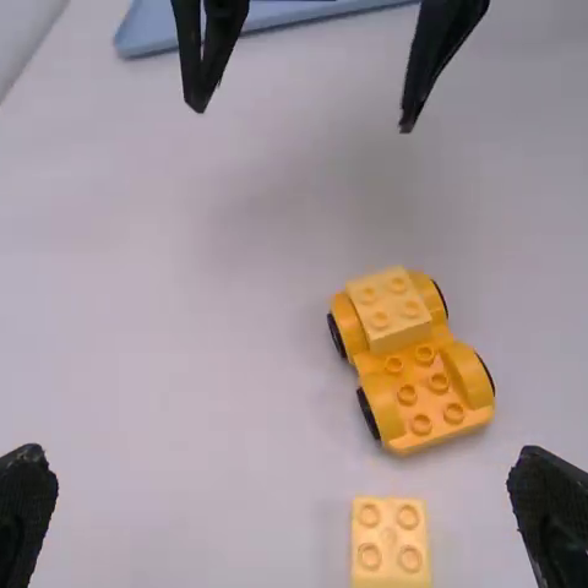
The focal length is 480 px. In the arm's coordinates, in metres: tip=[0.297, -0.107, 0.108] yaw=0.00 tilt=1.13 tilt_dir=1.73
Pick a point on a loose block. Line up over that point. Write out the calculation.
Loose block: at (391, 542)
Spot straight below the gripper: (379, 565)
Gap right in the picture ≈ 0.006 m
Gap up in the picture ≈ 0.009 m
Picture right, in the arm's axes = (cos(yaw), sin(yaw)) = (cos(0.00), sin(0.00)) = (1.000, 0.000)
Picture up, in the arm's axes = (-sin(yaw), cos(yaw)) = (0.000, 1.000)
Move = gap right × picture right + gap up × picture up = 0.006 × (1.000, 0.000) + 0.009 × (0.000, 1.000) = (0.006, 0.009) m
Goal = tip + move = (0.297, -0.107) + (0.006, 0.009) = (0.303, -0.098) m
Distance to move = √(0.006² + 0.009²) = 0.011 m
Lined up to begin with (within 0.02 m)? 0.011 < 0.02, so yes
